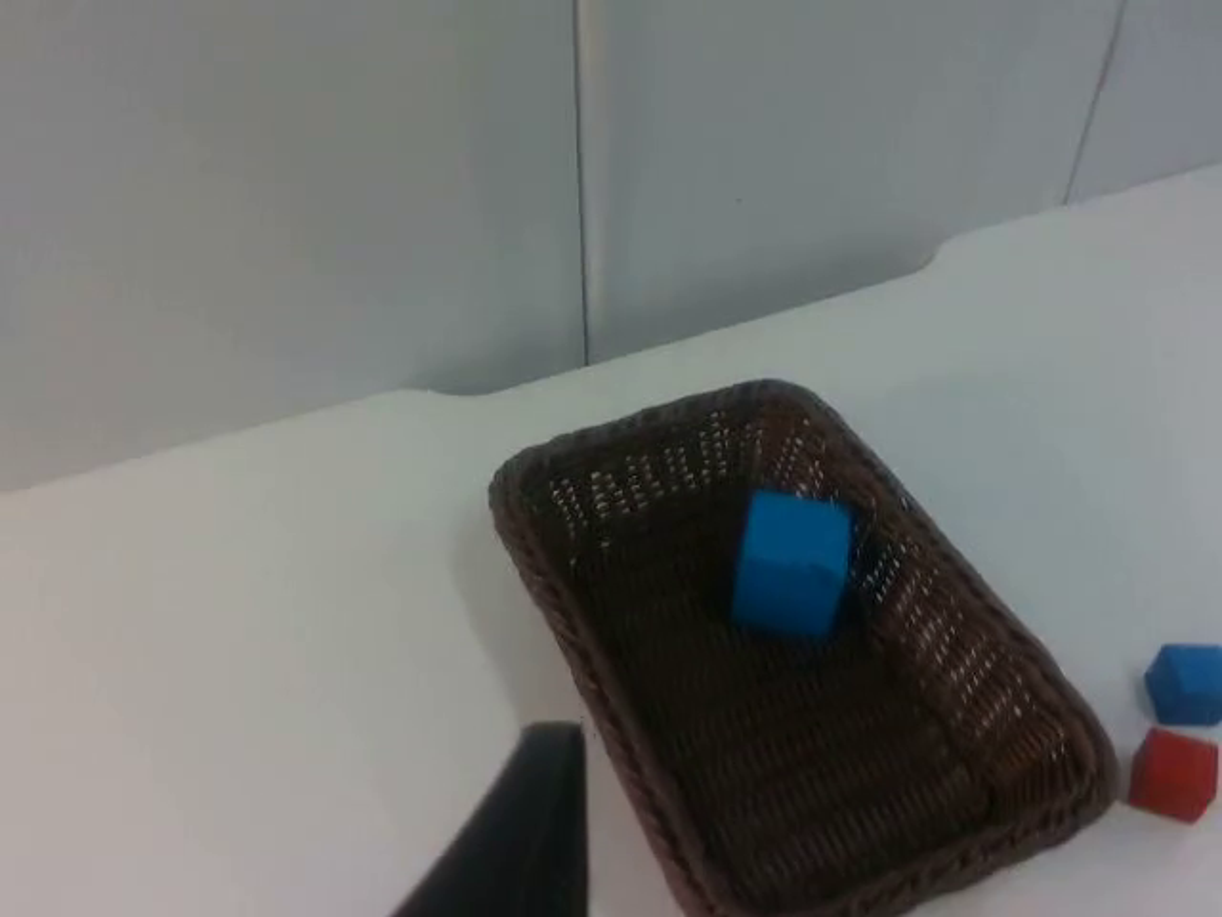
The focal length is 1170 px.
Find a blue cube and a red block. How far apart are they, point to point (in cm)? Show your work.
Blue cube: pixel (791, 577), depth ~ 55.9 cm
Red block: pixel (1173, 784), depth ~ 51.7 cm
Gap in the image plane ~ 18.2 cm
Depth gap = 55.9 - 51.7 = 4.2 cm
Total distance = sqrt(gap in the image plane**2 + depth gap**2) = sqrt(18.2**2 + 4.2**2) = 18.7 cm
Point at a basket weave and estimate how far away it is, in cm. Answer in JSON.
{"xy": [860, 772], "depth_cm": 53.8}
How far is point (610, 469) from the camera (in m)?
0.63
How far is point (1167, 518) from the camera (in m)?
0.67
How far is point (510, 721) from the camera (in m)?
0.57
